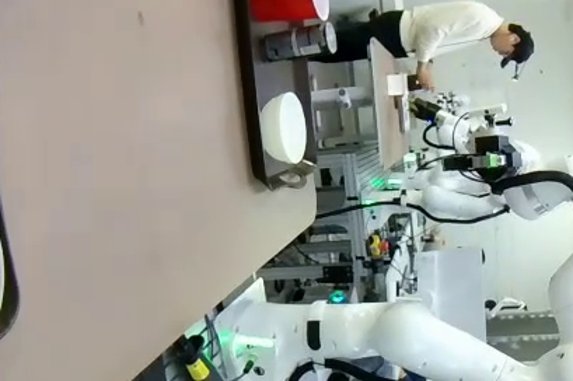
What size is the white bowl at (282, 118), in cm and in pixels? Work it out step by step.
Physical span ~ 10.7 cm
Opposite edges: (283, 94), (283, 161)
Apparent span = 161 - 94 = 67 px
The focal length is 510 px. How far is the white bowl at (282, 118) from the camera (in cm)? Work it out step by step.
Depth = focal length * physical span / apparent span = 510 * 10.7 / 67 = 81.4 cm
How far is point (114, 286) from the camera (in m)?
0.457
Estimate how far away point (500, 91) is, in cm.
432.5
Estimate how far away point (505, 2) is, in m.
4.129
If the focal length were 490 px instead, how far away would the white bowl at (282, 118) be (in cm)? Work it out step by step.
Depth = focal length * physical span / apparent span = 490 * 10.7 / 67 = 78.3 cm
